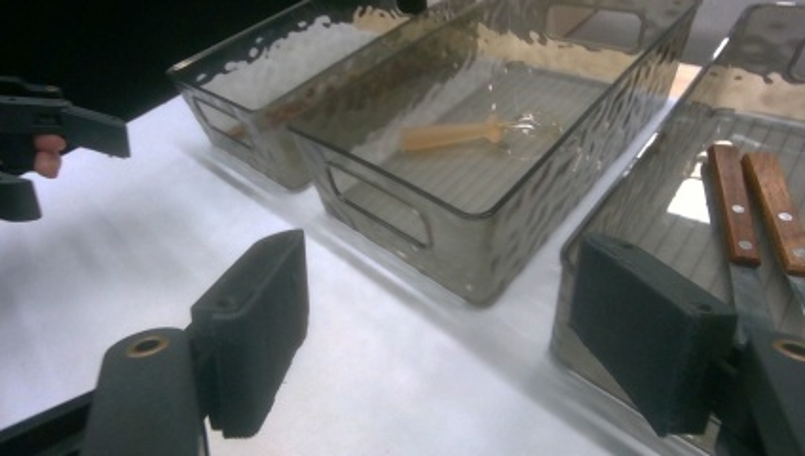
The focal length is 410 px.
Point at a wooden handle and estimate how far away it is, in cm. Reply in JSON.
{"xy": [762, 166], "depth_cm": 25.2}
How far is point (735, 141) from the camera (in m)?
0.292
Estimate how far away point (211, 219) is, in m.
0.330
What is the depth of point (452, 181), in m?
0.312
